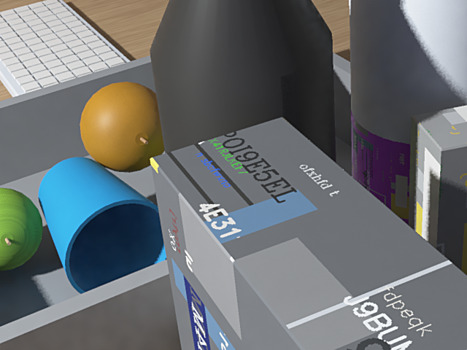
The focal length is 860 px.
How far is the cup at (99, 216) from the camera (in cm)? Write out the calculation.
Actual size ≈ 7.5 cm
Edges: (51, 235), (147, 198)
Apparent size = √((147 - 51)² + (235 - 198)²) = 103 px
Distance = focal length × actual size / apparent size = 860 × 7.5 / 103 = 62.6 cm
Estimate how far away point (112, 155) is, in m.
0.648
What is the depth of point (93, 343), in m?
0.514
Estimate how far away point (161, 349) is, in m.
0.544
